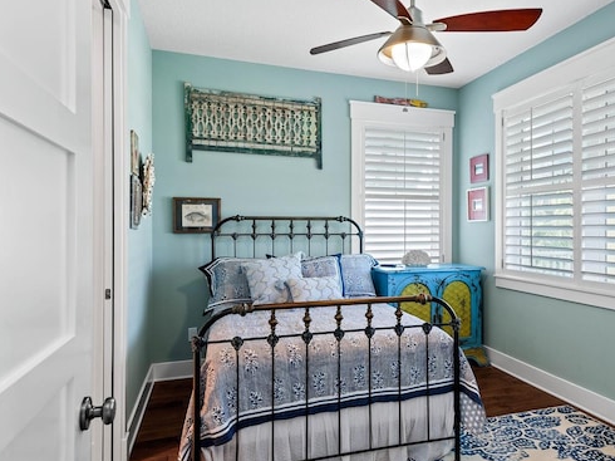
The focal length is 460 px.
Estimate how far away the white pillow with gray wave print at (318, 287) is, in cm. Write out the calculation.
Edge pixels: (288, 290), (341, 287)
Actual span ≈ 37.8 cm
Apparent span = √((341 − 288)² + (290 − 287)²) = 53 px
Distance from the camera = focal length × actual span ÷ apparent span = 460 × 37.8 ÷ 53 = 328.1 cm
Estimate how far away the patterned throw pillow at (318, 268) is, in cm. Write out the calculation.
Edge pixels: (301, 267), (339, 267)
Actual span ≈ 30.9 cm
Apparent span = 339 − 301 = 38 px
Distance from the camera = focal length × actual span ÷ apparent span = 460 × 30.9 ÷ 38 = 374.1 cm
